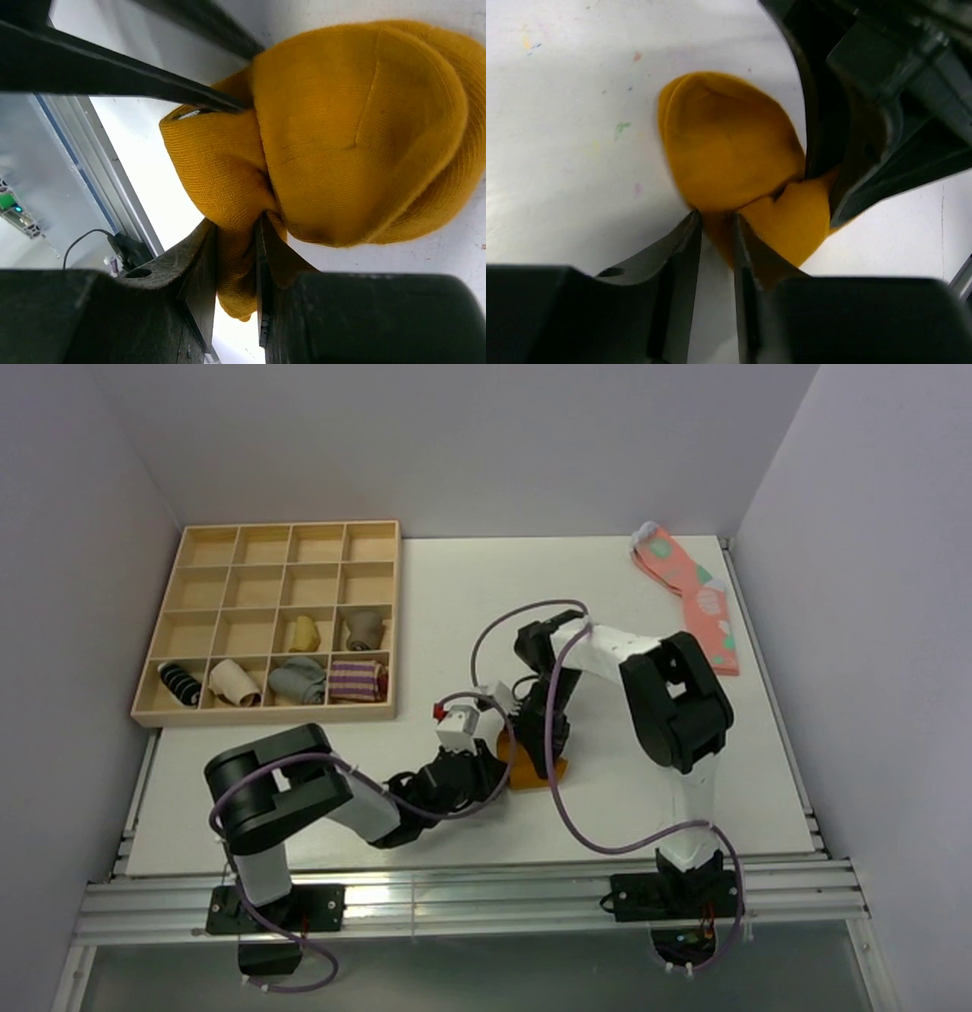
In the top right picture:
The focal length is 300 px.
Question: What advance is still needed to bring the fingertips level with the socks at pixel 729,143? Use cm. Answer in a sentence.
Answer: The fingertips would draw level with the socks at pixel 729,143 after a forward move of 3.8 cm.

